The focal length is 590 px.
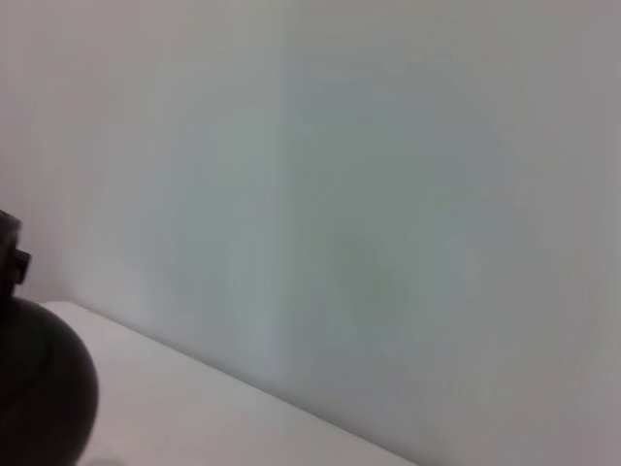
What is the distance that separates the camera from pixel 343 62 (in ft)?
1.39

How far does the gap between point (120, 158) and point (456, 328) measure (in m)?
0.40

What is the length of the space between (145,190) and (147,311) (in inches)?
5.55

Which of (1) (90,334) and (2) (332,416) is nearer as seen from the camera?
(2) (332,416)

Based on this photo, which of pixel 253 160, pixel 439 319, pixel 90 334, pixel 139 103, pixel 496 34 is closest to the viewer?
pixel 496 34

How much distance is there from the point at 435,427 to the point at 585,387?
0.12 meters

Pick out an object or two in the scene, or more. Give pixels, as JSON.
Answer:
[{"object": "teapot", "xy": [39, 389]}]

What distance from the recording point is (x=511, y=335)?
1.276 feet

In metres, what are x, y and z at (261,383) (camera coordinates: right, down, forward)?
(-0.053, 0.141, 0.558)

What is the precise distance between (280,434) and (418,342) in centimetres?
14.0

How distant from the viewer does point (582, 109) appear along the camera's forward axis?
0.33 meters

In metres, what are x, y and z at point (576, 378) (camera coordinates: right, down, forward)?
(0.161, 0.089, 0.368)

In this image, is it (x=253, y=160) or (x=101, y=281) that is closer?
(x=253, y=160)

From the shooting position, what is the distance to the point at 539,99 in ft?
1.14

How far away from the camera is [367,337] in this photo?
0.47 meters

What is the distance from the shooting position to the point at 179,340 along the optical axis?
0.63m

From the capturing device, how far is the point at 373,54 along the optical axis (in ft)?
1.34

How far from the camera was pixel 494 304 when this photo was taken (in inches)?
15.42
